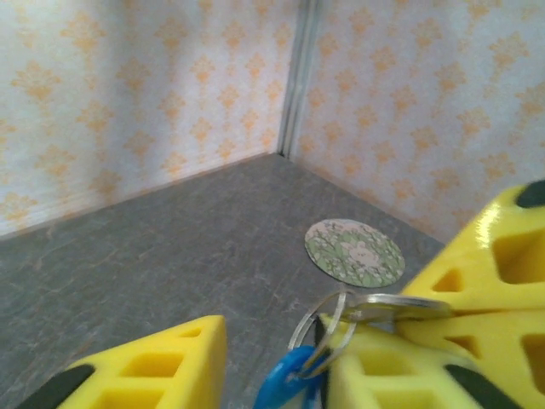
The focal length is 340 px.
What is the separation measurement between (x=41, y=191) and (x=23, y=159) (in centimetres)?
6.0

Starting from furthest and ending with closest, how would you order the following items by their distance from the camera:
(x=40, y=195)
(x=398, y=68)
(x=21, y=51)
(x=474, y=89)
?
(x=398, y=68)
(x=474, y=89)
(x=40, y=195)
(x=21, y=51)

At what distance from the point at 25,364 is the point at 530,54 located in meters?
0.826

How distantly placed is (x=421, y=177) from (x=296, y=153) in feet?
1.134

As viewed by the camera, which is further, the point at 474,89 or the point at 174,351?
the point at 474,89

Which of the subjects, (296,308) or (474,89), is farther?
(474,89)

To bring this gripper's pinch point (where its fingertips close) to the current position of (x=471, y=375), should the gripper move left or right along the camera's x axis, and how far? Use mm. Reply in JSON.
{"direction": "right", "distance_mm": 35}

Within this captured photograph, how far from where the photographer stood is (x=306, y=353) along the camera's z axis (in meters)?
0.083

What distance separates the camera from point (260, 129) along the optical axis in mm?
857

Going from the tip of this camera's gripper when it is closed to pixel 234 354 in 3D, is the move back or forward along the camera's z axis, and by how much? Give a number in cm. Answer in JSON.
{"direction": "forward", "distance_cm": 31.2}

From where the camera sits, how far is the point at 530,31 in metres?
0.531

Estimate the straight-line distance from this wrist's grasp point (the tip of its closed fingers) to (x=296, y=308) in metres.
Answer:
0.403

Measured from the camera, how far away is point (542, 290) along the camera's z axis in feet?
0.197

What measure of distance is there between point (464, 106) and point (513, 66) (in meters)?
0.093

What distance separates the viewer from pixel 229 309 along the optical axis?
46.1cm

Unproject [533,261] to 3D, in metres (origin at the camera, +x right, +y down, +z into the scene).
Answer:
(0.053, 0.011, 0.066)

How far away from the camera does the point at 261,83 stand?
0.784 m

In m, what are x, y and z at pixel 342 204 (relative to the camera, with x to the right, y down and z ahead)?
(0.162, -0.001, 0.731)

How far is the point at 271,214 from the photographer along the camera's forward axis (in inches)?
26.17

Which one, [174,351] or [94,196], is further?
[94,196]

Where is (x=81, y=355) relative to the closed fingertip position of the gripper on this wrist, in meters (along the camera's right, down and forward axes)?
(-0.214, 0.137, 0.285)

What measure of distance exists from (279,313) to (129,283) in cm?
21.6

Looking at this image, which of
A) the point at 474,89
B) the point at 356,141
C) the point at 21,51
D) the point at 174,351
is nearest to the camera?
the point at 174,351

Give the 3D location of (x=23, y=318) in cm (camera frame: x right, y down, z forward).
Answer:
(-30.0, 13.8, 40.6)

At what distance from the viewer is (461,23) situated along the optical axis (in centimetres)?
58.7

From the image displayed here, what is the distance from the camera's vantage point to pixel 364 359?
0.225ft

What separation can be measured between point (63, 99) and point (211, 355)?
1.806 ft
